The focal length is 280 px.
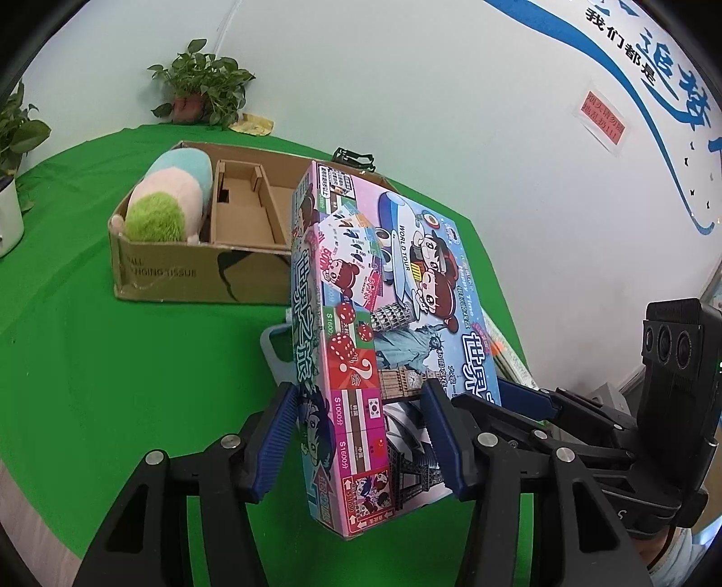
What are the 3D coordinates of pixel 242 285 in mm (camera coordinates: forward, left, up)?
(255, 117, 28)

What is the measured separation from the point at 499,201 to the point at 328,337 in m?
1.105

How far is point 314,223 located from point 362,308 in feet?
0.149

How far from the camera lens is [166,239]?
0.646ft

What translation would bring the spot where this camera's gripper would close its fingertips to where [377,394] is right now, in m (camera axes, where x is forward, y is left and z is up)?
(-0.020, -0.007, 0.002)

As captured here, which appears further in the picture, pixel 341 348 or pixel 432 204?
pixel 432 204

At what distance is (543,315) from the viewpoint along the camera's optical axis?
3.922 ft

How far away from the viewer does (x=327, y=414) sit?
97mm

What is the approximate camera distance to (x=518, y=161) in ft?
2.698

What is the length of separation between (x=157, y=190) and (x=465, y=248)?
70.2cm

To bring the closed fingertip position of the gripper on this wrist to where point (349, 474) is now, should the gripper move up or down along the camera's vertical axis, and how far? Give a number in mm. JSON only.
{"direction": "down", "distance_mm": 25}

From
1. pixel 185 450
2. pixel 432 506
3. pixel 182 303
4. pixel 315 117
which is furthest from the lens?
pixel 315 117

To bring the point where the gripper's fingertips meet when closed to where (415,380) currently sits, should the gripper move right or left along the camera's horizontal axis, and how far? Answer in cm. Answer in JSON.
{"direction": "right", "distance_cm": 2.6}

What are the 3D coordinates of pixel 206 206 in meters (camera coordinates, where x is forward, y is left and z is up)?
(0.275, 0.184, 0.128)

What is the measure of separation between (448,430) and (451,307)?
0.310 feet

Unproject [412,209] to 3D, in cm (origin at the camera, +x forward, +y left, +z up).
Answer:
(17.4, -3.4, 7.0)

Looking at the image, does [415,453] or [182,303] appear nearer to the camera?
[415,453]

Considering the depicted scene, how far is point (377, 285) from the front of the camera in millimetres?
133

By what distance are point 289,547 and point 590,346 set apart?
5.826 feet

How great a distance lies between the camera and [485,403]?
0.120 metres

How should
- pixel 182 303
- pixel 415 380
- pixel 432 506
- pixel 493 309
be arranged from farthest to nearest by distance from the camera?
pixel 493 309 → pixel 182 303 → pixel 432 506 → pixel 415 380

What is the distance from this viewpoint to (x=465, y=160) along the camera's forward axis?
0.878 meters

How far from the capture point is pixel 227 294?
0.839ft

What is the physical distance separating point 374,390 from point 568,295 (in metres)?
1.426

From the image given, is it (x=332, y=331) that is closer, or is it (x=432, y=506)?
(x=332, y=331)

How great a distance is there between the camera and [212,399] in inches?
7.66

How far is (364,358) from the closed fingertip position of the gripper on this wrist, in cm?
2.4
